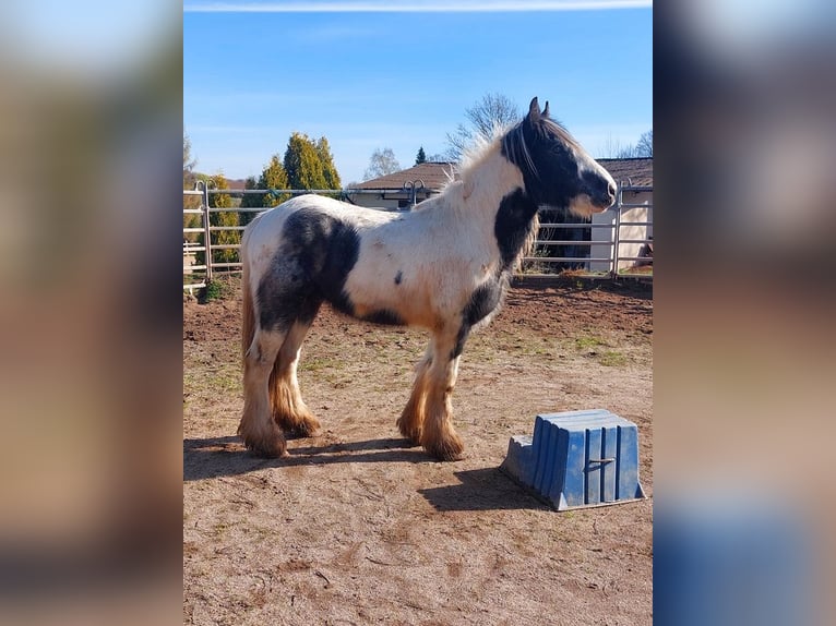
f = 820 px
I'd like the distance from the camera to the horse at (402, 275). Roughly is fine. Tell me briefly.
I'd estimate 394 centimetres.
